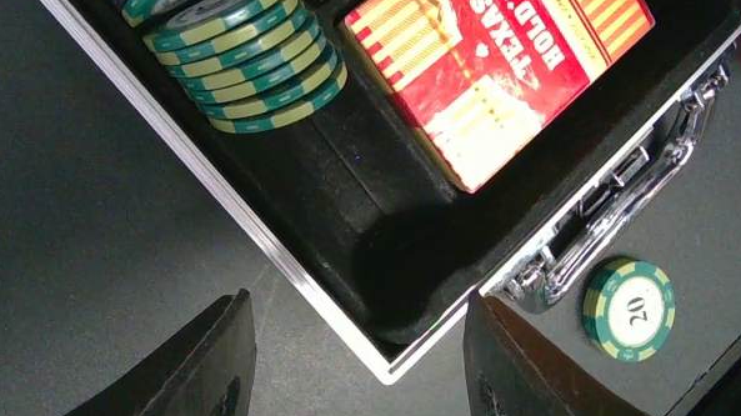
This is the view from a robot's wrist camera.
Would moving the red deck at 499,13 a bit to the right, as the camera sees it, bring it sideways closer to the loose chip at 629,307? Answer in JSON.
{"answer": "yes"}
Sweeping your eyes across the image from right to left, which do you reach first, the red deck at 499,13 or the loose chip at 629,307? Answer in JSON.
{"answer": "the loose chip"}
